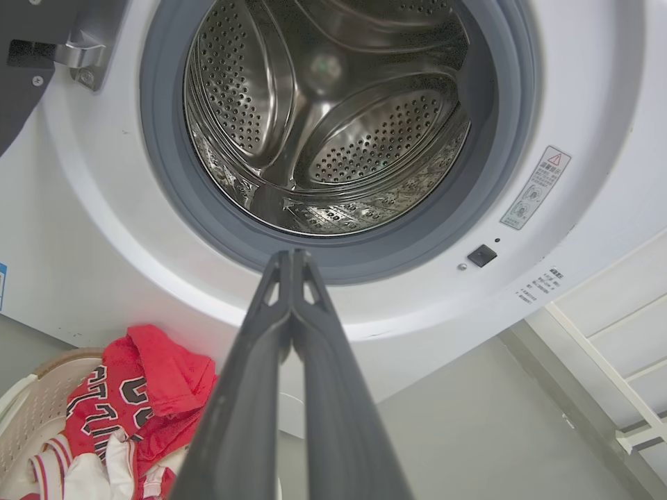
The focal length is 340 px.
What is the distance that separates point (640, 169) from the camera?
1.001 ft

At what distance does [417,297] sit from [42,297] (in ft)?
1.569

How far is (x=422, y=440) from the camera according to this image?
34.80 inches

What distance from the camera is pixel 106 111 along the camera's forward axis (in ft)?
0.942

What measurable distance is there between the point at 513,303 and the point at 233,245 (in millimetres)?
318

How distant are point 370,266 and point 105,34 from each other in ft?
1.082

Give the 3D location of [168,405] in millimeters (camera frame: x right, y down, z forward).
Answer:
(-178, 170, 357)

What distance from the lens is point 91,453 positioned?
375mm

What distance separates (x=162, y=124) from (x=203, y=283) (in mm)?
193

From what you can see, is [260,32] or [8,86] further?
[260,32]

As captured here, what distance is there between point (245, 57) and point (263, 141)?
0.157 m

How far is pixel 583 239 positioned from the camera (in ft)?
1.146

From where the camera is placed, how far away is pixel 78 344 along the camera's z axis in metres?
0.464

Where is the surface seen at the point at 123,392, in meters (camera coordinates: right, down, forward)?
(-0.258, 0.177, 0.398)

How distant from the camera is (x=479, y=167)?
1.093 ft

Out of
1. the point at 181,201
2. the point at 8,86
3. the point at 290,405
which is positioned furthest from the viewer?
the point at 290,405

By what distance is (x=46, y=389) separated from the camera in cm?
35.5

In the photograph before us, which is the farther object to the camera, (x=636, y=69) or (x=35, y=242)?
(x=35, y=242)

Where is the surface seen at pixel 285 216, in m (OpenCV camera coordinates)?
(-0.098, -0.068, 0.688)

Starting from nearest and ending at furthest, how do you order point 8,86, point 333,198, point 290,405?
point 8,86
point 290,405
point 333,198

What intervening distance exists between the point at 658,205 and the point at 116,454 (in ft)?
2.049

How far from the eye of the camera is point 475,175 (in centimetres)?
33.6
